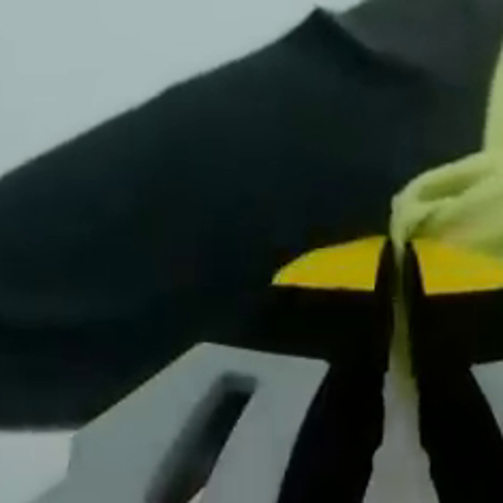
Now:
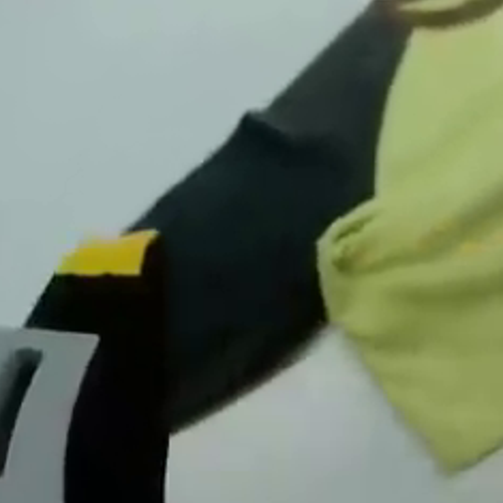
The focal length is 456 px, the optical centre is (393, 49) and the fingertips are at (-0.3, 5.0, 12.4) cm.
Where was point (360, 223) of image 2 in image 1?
[461, 181]
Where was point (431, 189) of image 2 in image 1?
out of view
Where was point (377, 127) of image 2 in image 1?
[491, 65]
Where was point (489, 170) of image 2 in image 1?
out of view
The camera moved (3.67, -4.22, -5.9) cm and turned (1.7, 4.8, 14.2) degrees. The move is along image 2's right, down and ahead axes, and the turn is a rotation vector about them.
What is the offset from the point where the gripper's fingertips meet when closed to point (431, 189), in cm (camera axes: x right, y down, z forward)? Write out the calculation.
In image 1: out of view, so can't triangulate
Depth: about 21.9 cm
Right of the camera: about 1.9 cm
Down from the camera: about 7.0 cm
Offset = (right, down, depth) - fingertips = (1.9, 7.0, 21.9) - (-0.3, 5.0, 12.4) = (2.2, 2.0, 9.5) cm
Between the fingers? no
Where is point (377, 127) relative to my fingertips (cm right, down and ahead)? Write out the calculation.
In image 1: (491, 65)
Lens distortion: small
Without the rotation = (491, 65) rotated by (-1.7, -4.8, -14.2) degrees = (455, 59)
Shift in x = 455 - 377 = 78 px
Pixels from centre = 455 - 393 = 62 px
Depth = (focal length * move right - pixels from centre * move ahead) / shift = (456 * 3.67 - 62 * (-5.9)) / 78 = (1673.52 - (-365.8)) / 78 = 2039.32 / 78 = 26.1 cm
Right of the camera = (x - centre x) * depth / focal length = (377 - 393) * 26.1 / 456 = -0.9 cm
Down from the camera = (y - centre y) * depth / focal length = (127 - 49) * 26.1 / 456 = 4.5 cm
Offset = (right, down, depth) - fingertips = (-0.9, 4.5, 26.1) - (-0.3, 5.0, 12.4) = (-0.6, -0.5, 13.7) cm
Between the fingers? no
